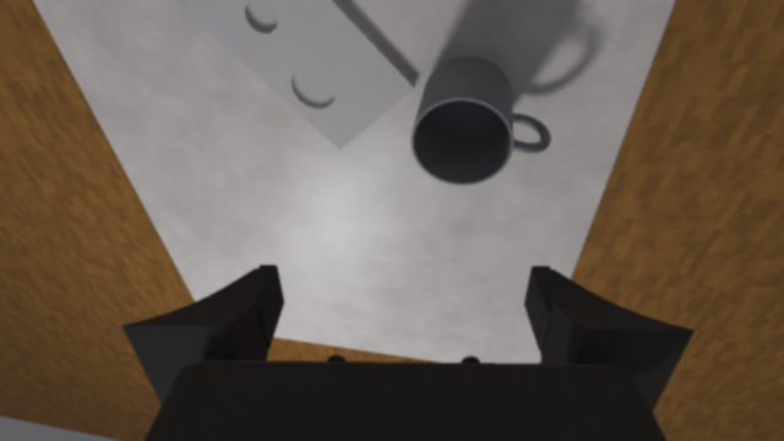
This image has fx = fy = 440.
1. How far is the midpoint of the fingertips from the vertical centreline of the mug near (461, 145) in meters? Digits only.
0.099
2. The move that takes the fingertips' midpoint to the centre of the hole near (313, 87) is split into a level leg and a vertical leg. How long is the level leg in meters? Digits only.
0.178
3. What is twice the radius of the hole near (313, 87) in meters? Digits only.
0.050
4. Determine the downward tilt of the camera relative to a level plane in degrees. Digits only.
46
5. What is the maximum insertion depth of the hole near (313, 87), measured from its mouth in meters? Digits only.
0.005
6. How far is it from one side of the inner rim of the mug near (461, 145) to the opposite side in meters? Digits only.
0.088
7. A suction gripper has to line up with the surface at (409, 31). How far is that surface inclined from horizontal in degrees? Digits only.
0
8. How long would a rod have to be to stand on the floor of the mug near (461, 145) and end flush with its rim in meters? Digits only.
0.084
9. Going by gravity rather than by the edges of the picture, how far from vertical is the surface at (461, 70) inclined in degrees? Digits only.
0
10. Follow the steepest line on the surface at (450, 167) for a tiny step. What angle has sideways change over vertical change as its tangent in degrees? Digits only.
0
